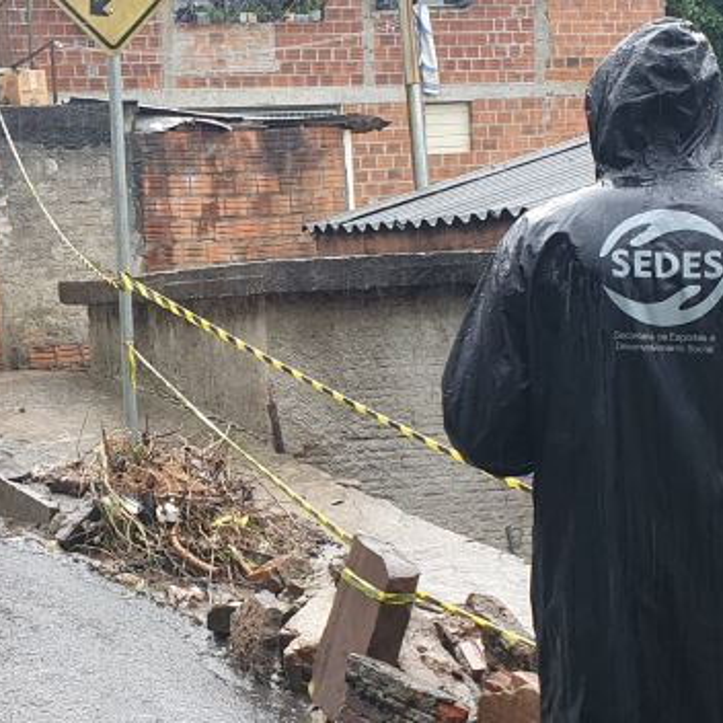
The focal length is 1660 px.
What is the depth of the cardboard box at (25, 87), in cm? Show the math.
Endpoints: (0, 94), (53, 94)
True size ~ 42.1 cm
Apparent size = 53 - 0 = 53 px
Depth = focal length * true size / apparent size = 1660 * 42.1 / 53 = 1318.6 cm
